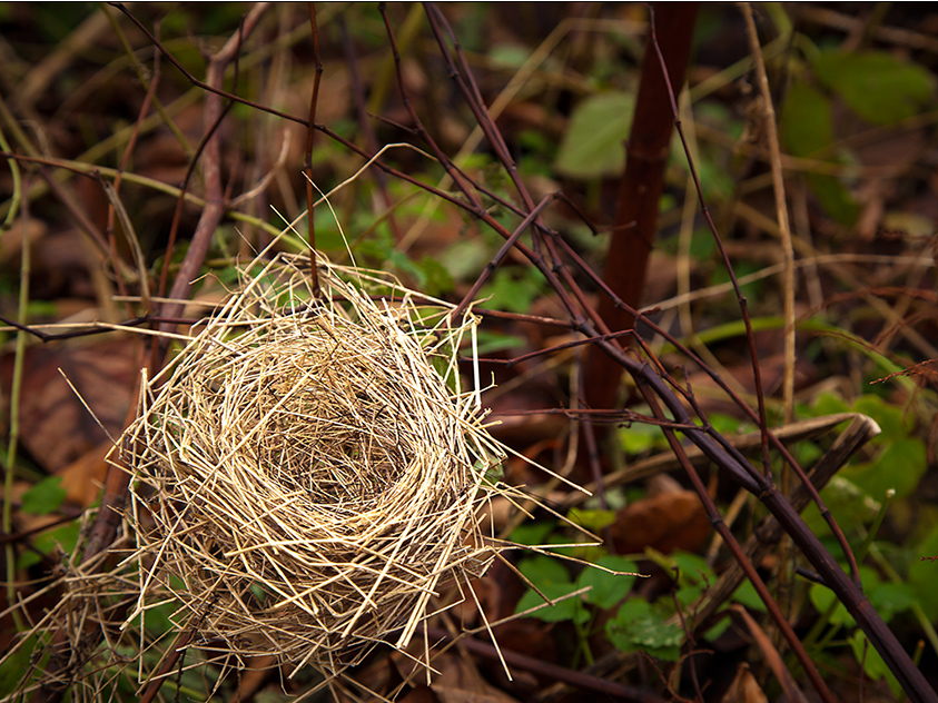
How wide must the gripper open to fit around the dead brown leaf at <65, 409>?
a. 11 centimetres b. 20 centimetres c. 5 centimetres d. 40 centimetres
Answer: c. 5 centimetres
Report the depth value at the dead brown leaf at <65, 409>.
a. 31 centimetres b. 53 centimetres c. 89 centimetres
Answer: a. 31 centimetres
How far from the dead brown leaf at <65, 409> is the green leaf at <877, 83>?
a. 18 centimetres b. 37 centimetres
Answer: b. 37 centimetres
